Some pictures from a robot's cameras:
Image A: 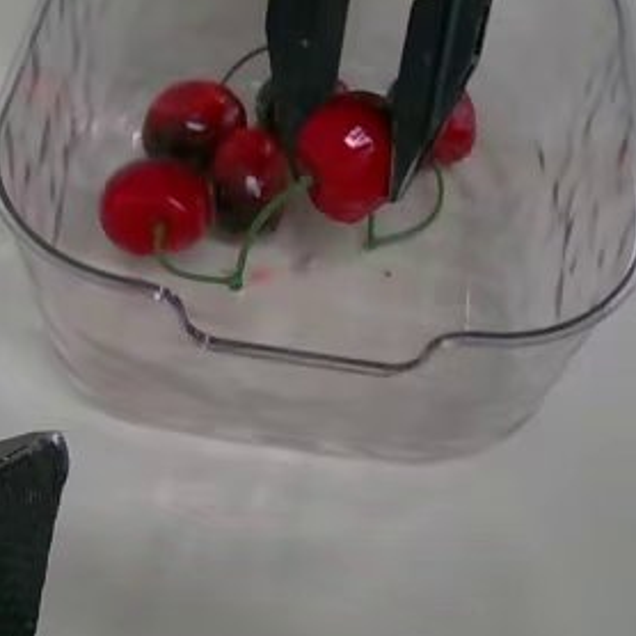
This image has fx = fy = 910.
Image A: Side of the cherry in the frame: left.
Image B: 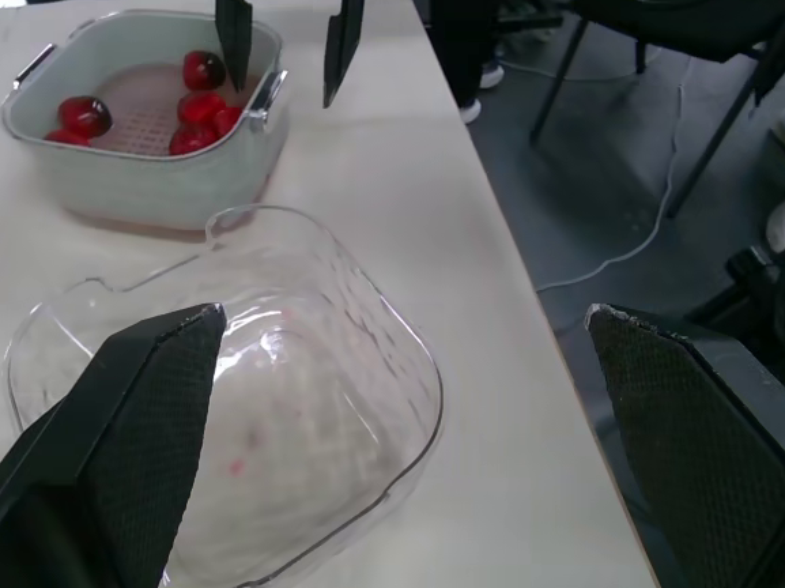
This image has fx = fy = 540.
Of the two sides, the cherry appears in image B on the left.
